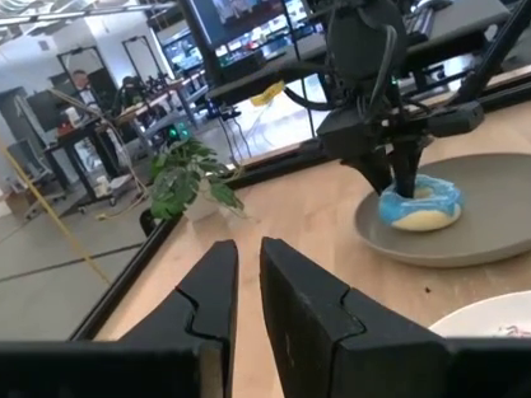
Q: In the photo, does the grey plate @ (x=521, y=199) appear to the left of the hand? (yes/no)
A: No.
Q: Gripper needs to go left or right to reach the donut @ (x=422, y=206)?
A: right
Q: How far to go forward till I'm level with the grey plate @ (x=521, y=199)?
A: Close to 26.1 centimeters.
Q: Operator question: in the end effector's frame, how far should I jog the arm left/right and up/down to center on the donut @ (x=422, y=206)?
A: Shift 19.9 centimeters to the right and 10.7 centimeters down.
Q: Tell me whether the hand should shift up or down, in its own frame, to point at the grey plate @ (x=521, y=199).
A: Shift down.
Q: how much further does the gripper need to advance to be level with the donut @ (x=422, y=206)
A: Roughly 26.9 centimeters ahead of the tips.
